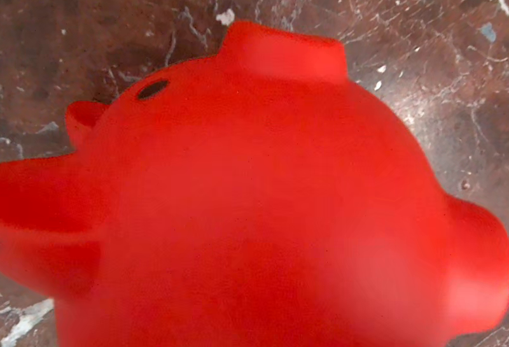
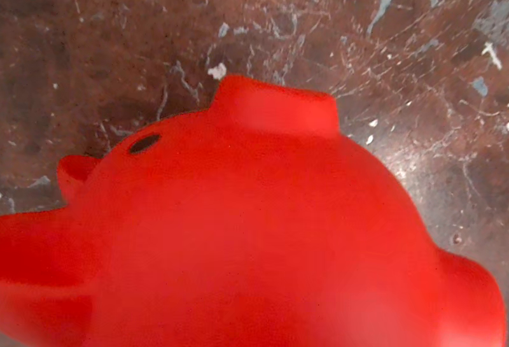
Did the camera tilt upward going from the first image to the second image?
Yes.
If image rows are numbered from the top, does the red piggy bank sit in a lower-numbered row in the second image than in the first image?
No.
